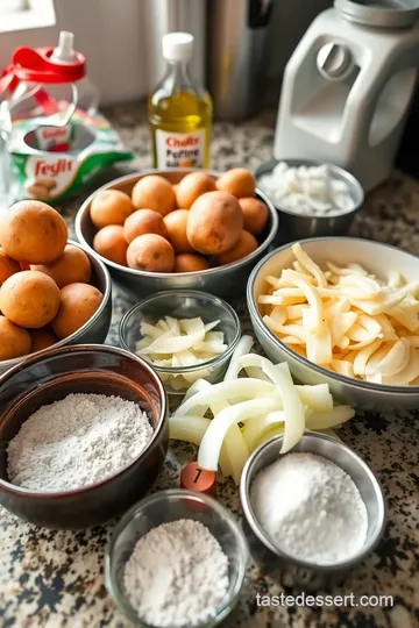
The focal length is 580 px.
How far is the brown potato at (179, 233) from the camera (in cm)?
78.7
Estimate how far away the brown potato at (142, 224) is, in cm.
77.0
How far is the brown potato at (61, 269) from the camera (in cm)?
70.2
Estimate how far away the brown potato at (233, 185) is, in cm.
83.5
